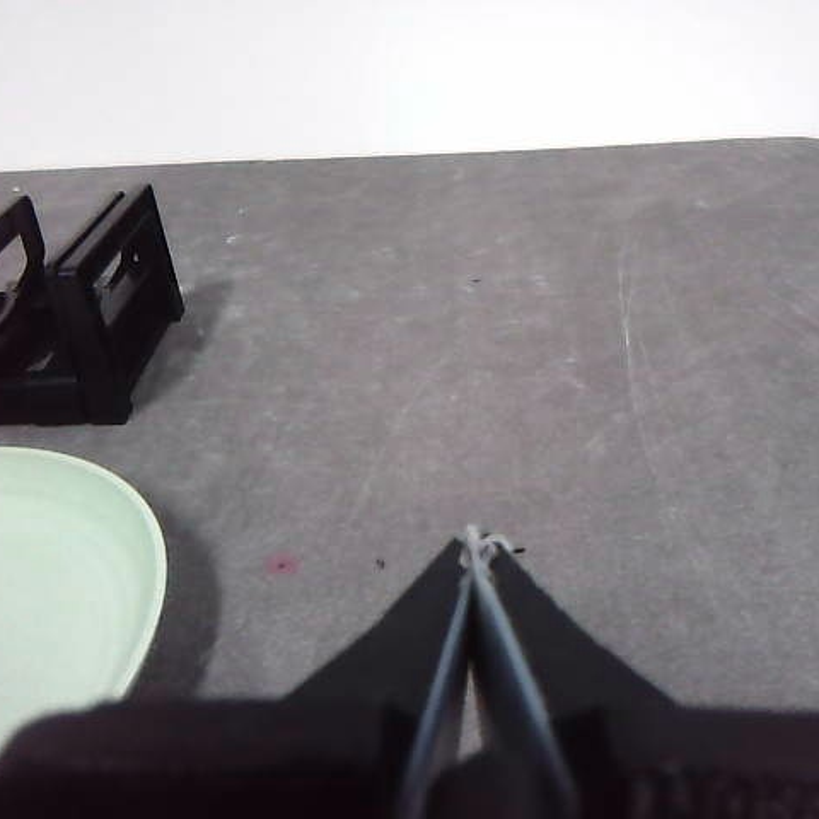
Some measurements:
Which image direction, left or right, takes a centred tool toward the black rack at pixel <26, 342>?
left
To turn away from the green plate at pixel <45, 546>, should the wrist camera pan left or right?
right
